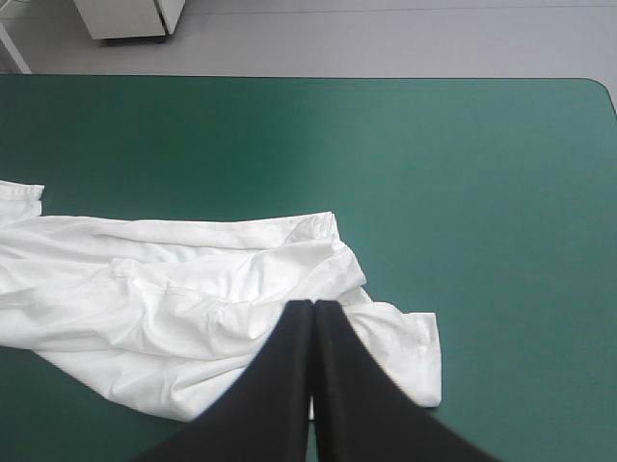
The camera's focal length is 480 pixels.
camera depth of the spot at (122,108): 790 mm
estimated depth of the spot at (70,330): 517 mm
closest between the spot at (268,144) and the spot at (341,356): The spot at (341,356)
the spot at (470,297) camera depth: 517 mm
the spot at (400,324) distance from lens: 492 mm
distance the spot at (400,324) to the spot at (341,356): 423 mm
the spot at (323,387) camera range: 84 mm
